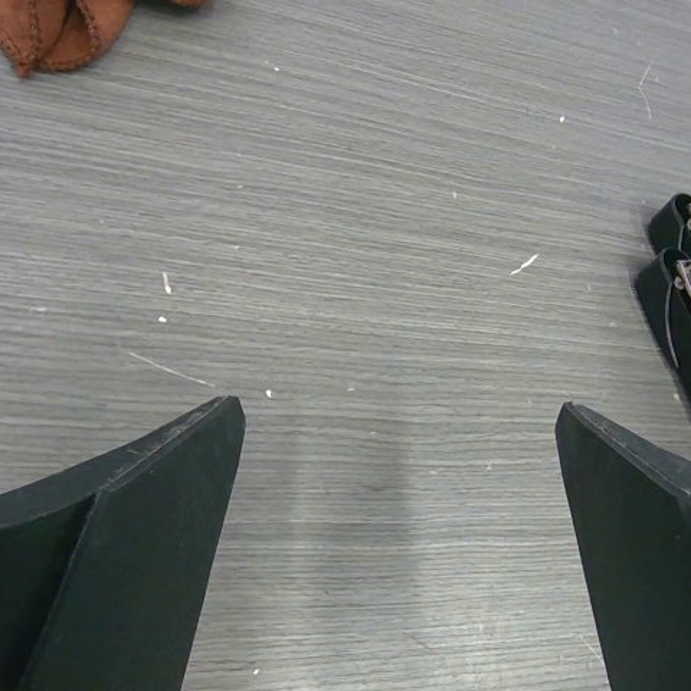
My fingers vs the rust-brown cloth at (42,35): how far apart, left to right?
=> Left by 165 mm
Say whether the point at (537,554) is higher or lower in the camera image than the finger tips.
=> Lower
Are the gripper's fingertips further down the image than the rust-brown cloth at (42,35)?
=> Yes
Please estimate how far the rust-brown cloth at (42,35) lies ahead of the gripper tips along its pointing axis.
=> 190 mm
